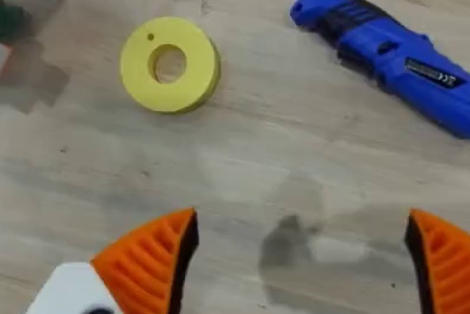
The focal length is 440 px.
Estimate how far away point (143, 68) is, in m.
0.40
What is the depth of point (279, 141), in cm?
40.9
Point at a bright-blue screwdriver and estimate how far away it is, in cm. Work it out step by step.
Position in the image: (399, 60)
Edges: (394, 94), (430, 41)
Apparent size = √((430 − 394)² + (94 − 41)²) = 64 px
Physical size ≈ 5.3 cm
Distance = focal length × physical size / apparent size = 440 × 5.3 / 64 = 36.4 cm
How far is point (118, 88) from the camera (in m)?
0.42
